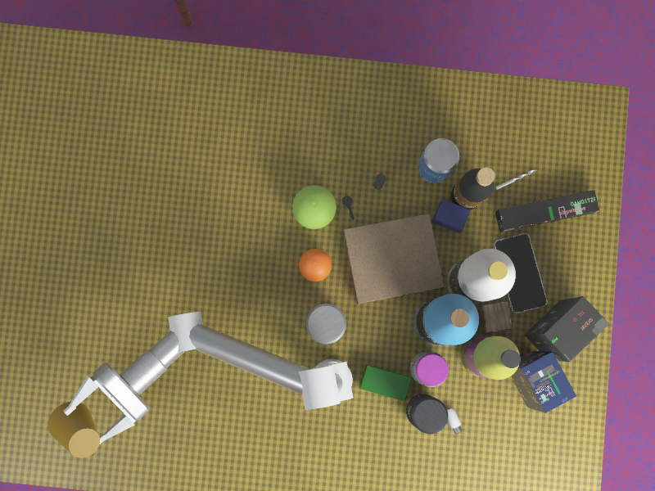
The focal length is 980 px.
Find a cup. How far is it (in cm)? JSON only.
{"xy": [74, 430], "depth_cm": 167.5}
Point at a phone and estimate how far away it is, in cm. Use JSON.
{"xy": [526, 273], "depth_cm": 191.4}
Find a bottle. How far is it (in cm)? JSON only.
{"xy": [447, 320], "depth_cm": 162.8}
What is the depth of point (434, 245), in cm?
189.1
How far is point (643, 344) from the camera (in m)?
2.778
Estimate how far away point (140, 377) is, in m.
1.727
